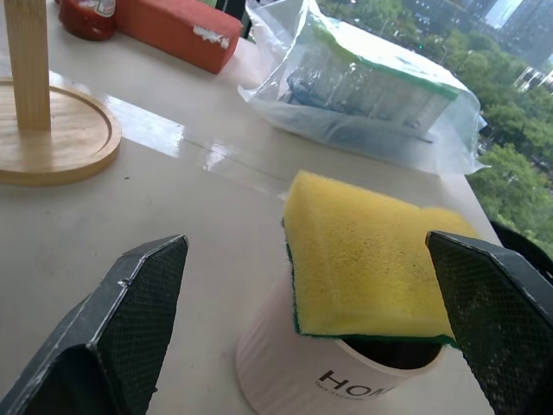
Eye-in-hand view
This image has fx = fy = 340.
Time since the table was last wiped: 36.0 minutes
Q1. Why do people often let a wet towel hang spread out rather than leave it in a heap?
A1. Spread out, it gets more air and dries faster, so it is less likely to smell musty.

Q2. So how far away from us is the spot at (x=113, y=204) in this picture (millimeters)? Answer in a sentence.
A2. Looking through the camera, the spot at (x=113, y=204) is about 245 mm away.

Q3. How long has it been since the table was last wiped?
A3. The table was last wiped 36.0 minutes ago.

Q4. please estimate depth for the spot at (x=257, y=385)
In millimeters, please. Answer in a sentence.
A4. The camera sees the spot at (x=257, y=385) at a depth of 170 mm.

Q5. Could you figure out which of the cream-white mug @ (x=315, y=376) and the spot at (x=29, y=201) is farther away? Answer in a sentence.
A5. Of the cream-white mug @ (x=315, y=376) and the spot at (x=29, y=201), the more remote from the camera is the spot at (x=29, y=201).

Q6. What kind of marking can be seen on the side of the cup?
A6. Dark printed lettering

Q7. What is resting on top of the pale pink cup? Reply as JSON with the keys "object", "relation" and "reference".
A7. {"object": "yellow and green sponge", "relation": "on top of", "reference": "pale pink cup"}

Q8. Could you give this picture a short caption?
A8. Sponge on a cup by the window

